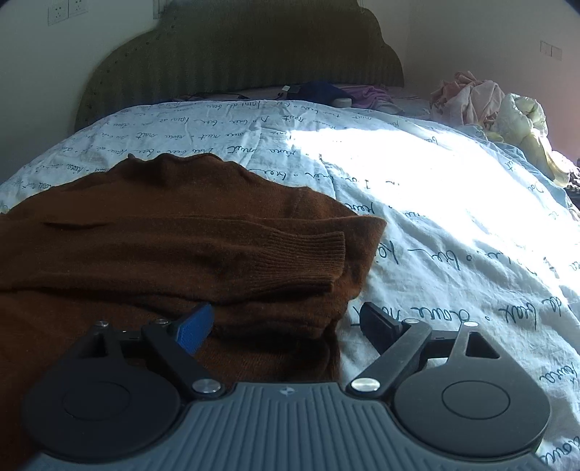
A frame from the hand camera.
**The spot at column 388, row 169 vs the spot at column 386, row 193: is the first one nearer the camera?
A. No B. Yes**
A.

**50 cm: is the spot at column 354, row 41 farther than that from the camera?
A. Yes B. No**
A.

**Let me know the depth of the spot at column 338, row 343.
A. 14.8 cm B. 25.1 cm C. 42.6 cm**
A.

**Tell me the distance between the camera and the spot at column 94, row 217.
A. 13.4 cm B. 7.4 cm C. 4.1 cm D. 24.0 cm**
D.

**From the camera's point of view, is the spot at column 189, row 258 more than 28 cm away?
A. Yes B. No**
B.

